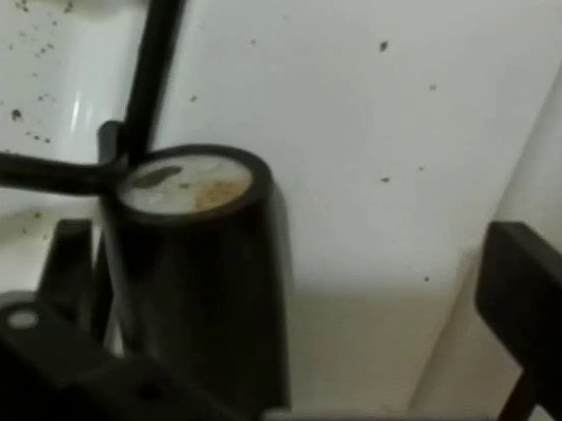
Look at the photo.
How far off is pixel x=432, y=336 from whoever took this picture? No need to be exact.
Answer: about 233 millimeters
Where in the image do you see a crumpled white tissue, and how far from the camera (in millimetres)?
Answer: not in view
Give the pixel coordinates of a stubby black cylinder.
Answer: x=201, y=283
